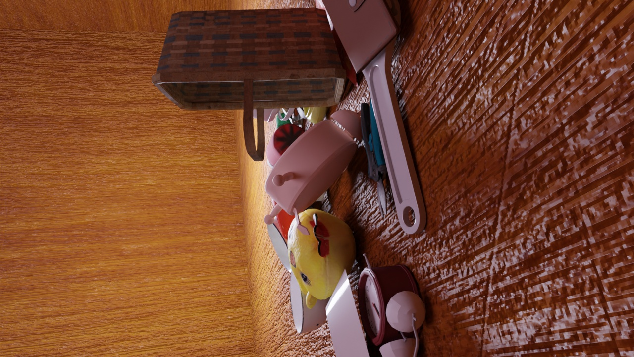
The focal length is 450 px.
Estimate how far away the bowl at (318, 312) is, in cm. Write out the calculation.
Opposite edges: (294, 276), (297, 331)
Physical size across the line of sight ≈ 10.2 cm
Apparent size = √((297 - 294)² + (331 - 276)²) = 55 px
Depth = focal length × physical size / apparent size = 450 × 10.2 / 55 = 83.5 cm
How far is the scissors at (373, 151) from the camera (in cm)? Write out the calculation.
Opposite edges: (366, 102), (384, 216)
Physical size across the line of sight ≈ 13.6 cm
Apparent size = √((384 - 366)² + (216 - 102)²) = 115 px
Depth = focal length × physical size / apparent size = 450 × 13.6 / 115 = 53.2 cm
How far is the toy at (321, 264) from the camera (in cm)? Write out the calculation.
Opposite edges: (311, 208), (311, 308)
Physical size across the line of sight ≈ 15.2 cm
Apparent size = 308 - 208 = 100 px
Depth = focal length × physical size / apparent size = 450 × 15.2 / 100 = 68.4 cm
